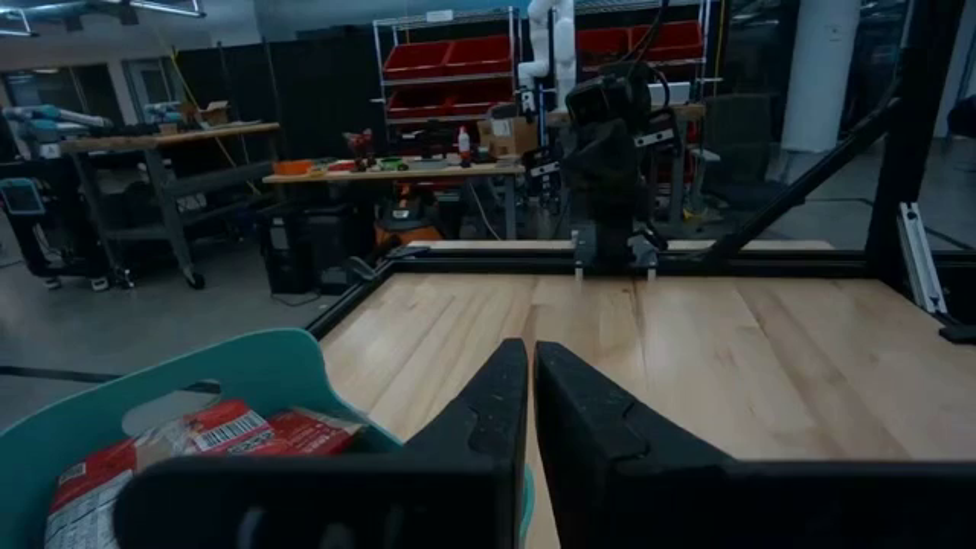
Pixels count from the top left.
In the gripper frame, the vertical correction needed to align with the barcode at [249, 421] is 4.6in down.
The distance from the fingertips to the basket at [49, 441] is 13.0in.
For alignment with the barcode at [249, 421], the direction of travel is left.
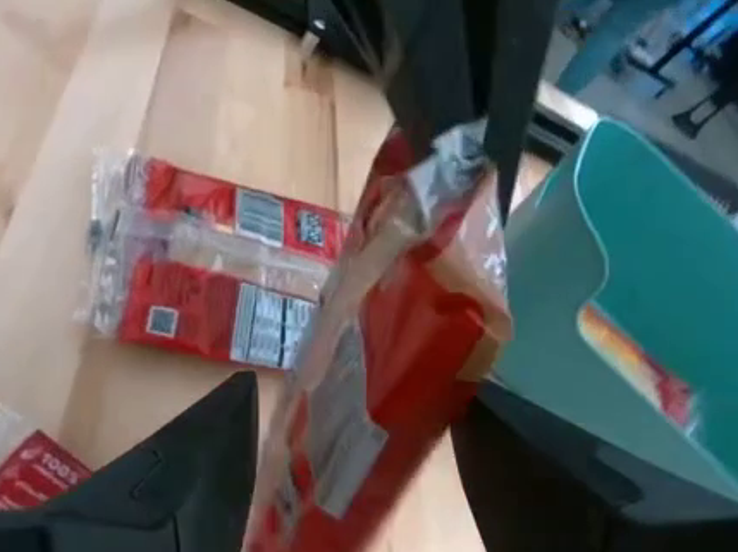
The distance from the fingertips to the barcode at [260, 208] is 8.7in.
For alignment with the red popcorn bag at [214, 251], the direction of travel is left.
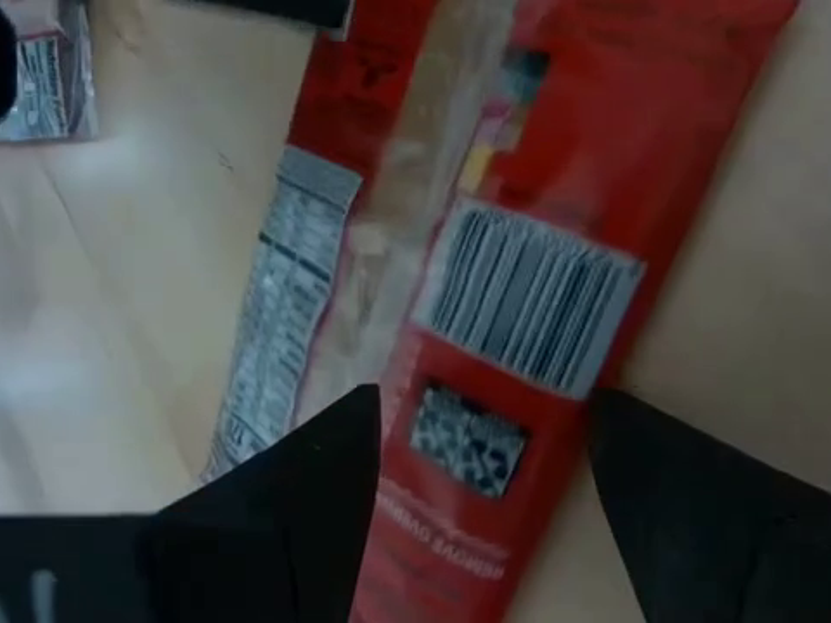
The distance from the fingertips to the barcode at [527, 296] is 0.9in.
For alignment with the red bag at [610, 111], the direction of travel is right.
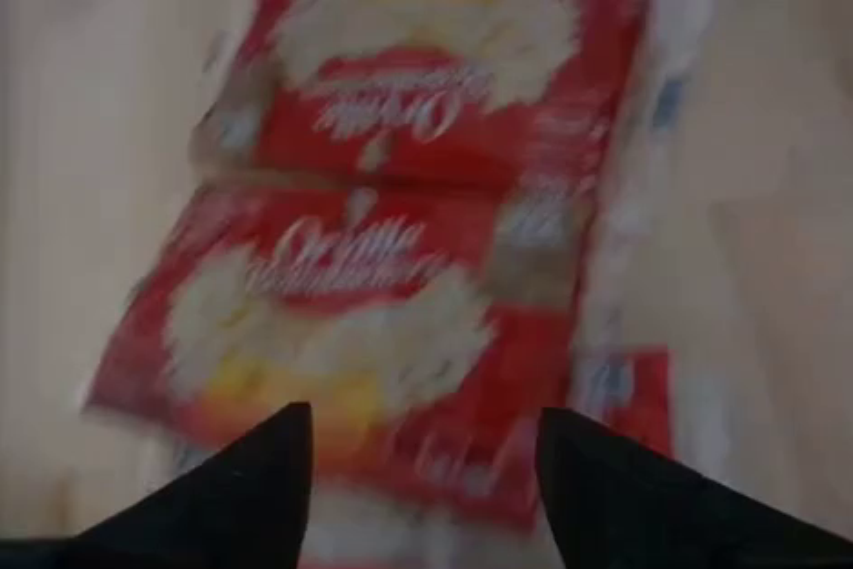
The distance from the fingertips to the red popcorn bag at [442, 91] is 5.6in.
